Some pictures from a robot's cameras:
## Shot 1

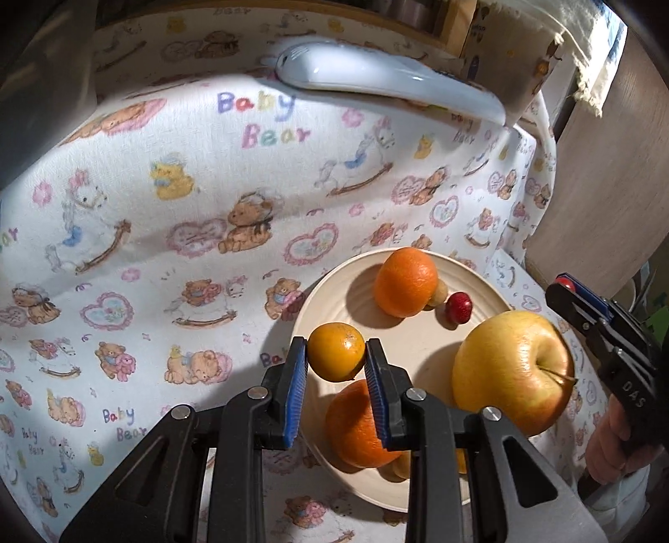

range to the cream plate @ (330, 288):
176 millimetres
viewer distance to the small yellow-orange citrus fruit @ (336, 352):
105 millimetres
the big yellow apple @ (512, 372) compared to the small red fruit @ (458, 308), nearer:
the big yellow apple
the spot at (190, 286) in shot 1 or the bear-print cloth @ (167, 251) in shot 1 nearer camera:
the bear-print cloth @ (167, 251) in shot 1
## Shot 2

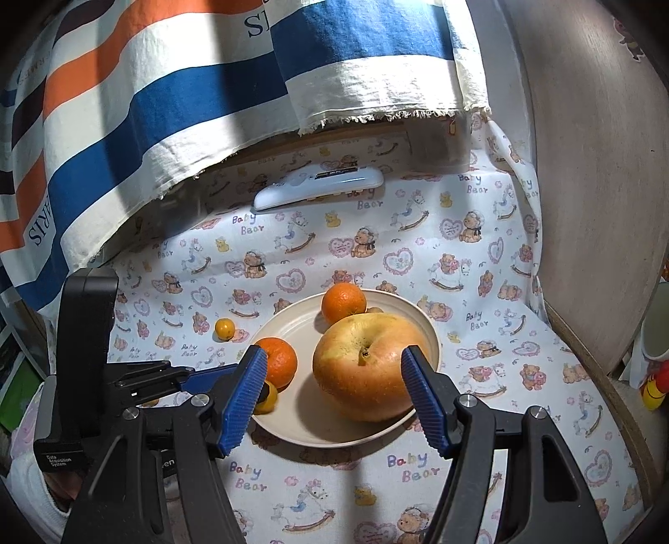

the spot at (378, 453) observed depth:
163 millimetres
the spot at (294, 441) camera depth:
159 millimetres
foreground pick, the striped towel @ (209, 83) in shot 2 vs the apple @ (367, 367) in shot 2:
the apple
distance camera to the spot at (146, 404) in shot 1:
121 millimetres
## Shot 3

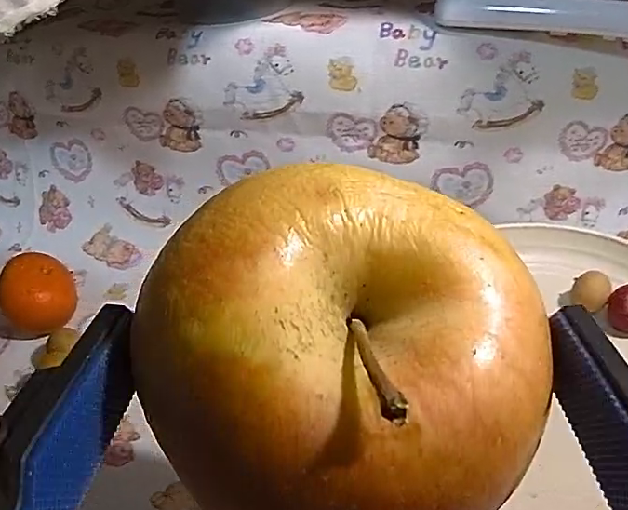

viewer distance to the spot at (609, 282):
281 millimetres
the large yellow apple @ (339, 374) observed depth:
88 millimetres
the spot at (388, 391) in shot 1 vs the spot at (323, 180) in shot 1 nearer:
the spot at (388, 391) in shot 1
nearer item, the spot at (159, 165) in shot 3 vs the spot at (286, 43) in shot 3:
the spot at (286, 43) in shot 3
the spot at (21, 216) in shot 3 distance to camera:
399 millimetres
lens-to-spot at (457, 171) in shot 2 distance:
254 millimetres
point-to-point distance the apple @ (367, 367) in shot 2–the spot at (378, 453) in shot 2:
82 millimetres
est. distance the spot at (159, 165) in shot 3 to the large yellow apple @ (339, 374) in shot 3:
301 millimetres
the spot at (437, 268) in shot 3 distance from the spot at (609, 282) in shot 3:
232 millimetres
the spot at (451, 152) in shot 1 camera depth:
148 millimetres
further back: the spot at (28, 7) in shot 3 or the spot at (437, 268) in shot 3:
the spot at (28, 7) in shot 3
